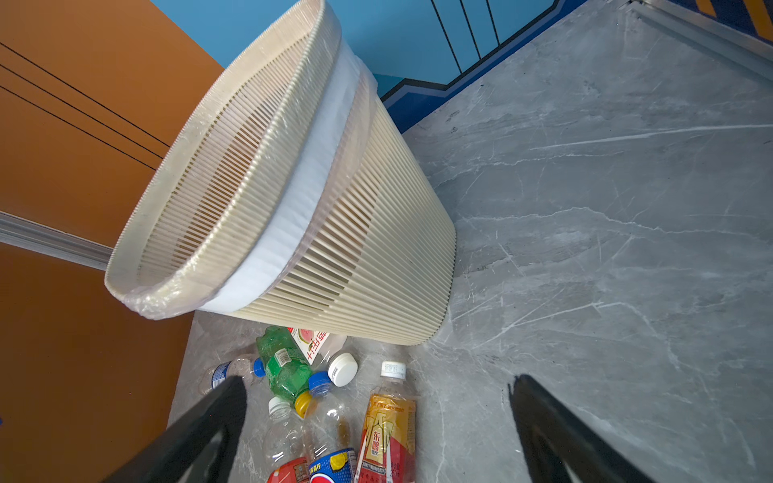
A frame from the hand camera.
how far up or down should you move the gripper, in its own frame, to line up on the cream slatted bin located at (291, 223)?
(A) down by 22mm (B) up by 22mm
(B)
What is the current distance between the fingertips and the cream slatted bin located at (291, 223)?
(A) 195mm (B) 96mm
(B)
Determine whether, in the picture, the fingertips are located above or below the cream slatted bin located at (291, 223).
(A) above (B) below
(B)
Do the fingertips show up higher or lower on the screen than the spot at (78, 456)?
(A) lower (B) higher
(B)
